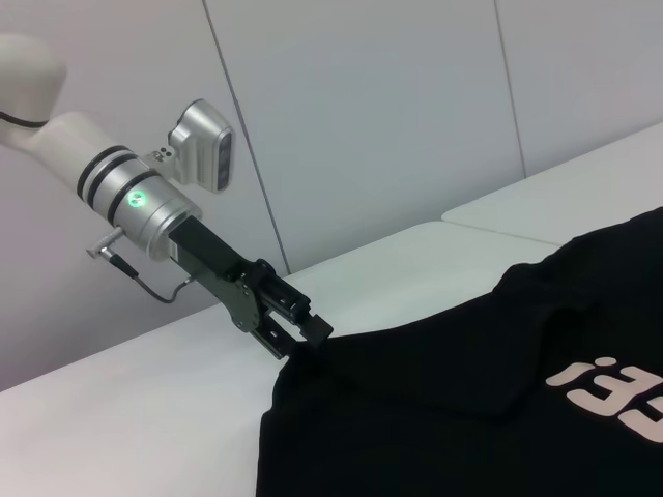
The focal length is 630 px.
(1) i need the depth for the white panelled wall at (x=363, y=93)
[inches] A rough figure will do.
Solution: About 34 in
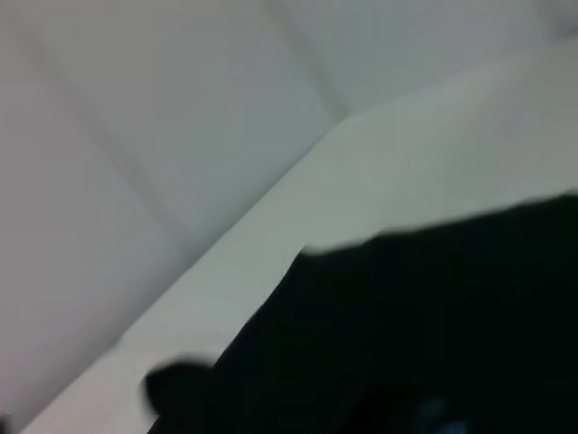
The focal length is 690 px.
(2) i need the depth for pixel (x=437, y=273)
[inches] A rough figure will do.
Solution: About 22 in
